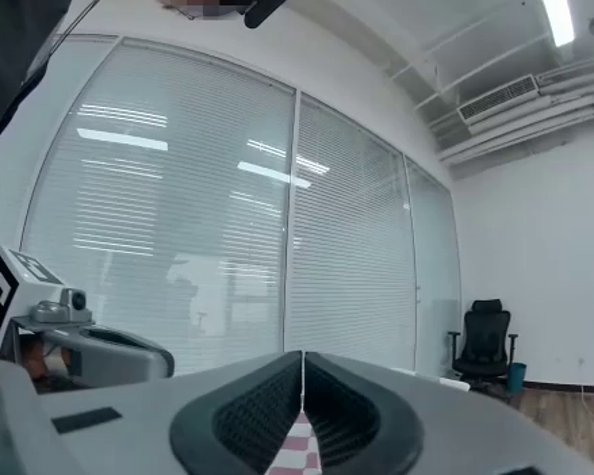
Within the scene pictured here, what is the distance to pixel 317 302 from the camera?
0.963m

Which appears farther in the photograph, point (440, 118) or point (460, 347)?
point (440, 118)

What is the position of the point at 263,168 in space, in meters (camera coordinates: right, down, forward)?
(-0.163, -0.332, 0.962)

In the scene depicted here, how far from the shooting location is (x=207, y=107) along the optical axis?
0.872 metres

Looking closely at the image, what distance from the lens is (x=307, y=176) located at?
3.565ft

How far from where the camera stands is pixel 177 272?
702mm

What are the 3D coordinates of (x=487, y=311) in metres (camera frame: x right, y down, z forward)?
(2.082, 0.780, 1.616)

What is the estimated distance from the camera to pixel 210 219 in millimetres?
799

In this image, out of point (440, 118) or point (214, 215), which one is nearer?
point (214, 215)

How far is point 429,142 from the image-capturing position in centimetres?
206.9

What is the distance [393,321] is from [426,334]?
0.535 m

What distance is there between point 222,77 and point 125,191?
784mm

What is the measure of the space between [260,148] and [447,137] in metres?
2.580

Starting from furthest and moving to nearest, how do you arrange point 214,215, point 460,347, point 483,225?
point 483,225 → point 460,347 → point 214,215

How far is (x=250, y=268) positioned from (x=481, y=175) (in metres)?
2.899

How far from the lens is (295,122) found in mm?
1102

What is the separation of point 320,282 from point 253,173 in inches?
24.04

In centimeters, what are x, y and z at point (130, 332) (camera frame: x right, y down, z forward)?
(-59.2, 32.0, 56.6)

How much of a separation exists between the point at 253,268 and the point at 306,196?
46.0 cm

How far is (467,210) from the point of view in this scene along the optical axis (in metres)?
2.072

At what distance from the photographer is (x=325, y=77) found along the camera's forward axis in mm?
1331

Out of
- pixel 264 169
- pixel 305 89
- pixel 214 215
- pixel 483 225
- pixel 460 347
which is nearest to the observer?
pixel 214 215

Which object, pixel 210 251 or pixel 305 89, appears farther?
pixel 305 89
